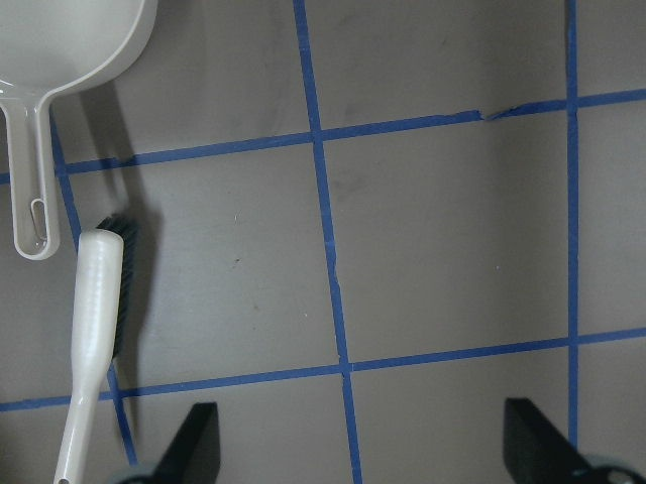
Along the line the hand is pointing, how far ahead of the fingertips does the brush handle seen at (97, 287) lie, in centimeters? Roughly 24.5 centimeters.
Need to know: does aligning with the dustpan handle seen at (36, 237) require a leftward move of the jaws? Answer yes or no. Yes
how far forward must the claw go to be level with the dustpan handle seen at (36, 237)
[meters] Looks like 0.214 meters.
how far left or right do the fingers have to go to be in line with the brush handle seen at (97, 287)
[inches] Probably 8.4 inches to the left.
